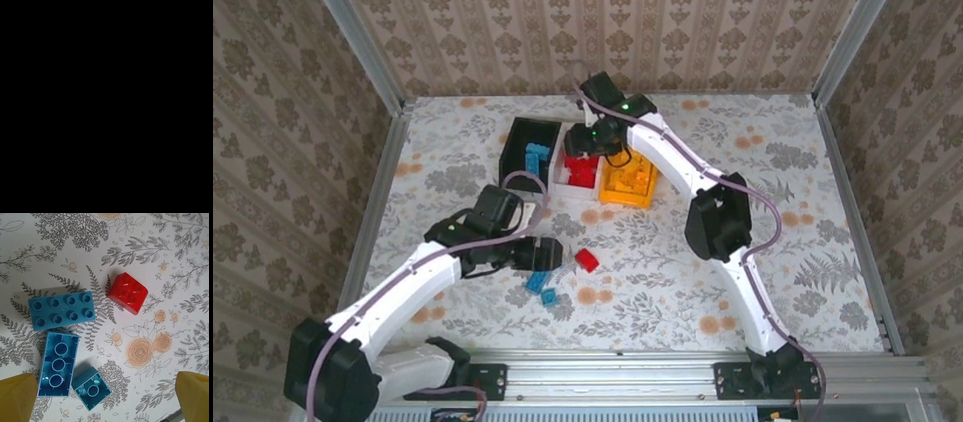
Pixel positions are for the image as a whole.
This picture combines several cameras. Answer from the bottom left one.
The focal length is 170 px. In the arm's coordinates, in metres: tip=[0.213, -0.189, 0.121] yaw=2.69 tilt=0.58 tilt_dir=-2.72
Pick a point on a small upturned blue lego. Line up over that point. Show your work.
Small upturned blue lego: pixel (91, 388)
Where the gripper would land: (72, 350)
Offset right in the picture ≈ 0.022 m
Offset up in the picture ≈ -0.045 m
Picture right, in the arm's axes = (cos(yaw), sin(yaw)) = (cos(2.69), sin(2.69)) = (-0.900, 0.436)
Picture up, in the arm's axes = (-sin(yaw), cos(yaw)) = (-0.436, -0.900)
Move = offset right × picture right + offset up × picture up = 0.022 × (-0.900, 0.436) + (-0.045) × (-0.436, -0.900) = (0.000, 0.050) m
Target = tip + move = (0.213, -0.189) + (0.000, 0.050) = (0.213, -0.139) m
Distance to move = √(0.000² + 0.050²) = 0.050 m
Lined up before the move (within 0.02 m)? 0.050 ≥ 0.02, so no
